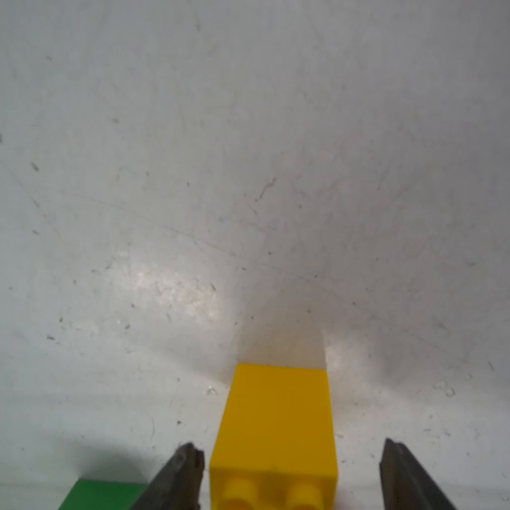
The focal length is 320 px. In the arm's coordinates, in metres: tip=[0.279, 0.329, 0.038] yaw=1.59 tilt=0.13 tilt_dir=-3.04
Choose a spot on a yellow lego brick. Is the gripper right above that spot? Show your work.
Yellow lego brick: at (277, 438)
Going straight down, the gripper lands at: (295, 462)
Offset right in the image: about -0.005 m
Offset up in the image: about 0.013 m
Image right, in the arm's axes = (cos(yaw), sin(yaw)) = (cos(1.59), sin(1.59)) = (-0.019, 1.000)
Image up, in the arm's axes = (-sin(yaw), cos(yaw)) = (-1.000, -0.019)
Move = offset right * image right + offset up * image up = -0.005 * (-0.019, 1.000) + 0.013 * (-1.000, -0.019) = (-0.013, -0.005) m
Target = tip + move = (0.279, 0.329) + (-0.013, -0.005) = (0.266, 0.324) m
Length of the move = sqrt((-0.013)^2 + (-0.005)^2) = 0.014 m
Lined up (within 0.02 m)? 0.014 < 0.02, so yes
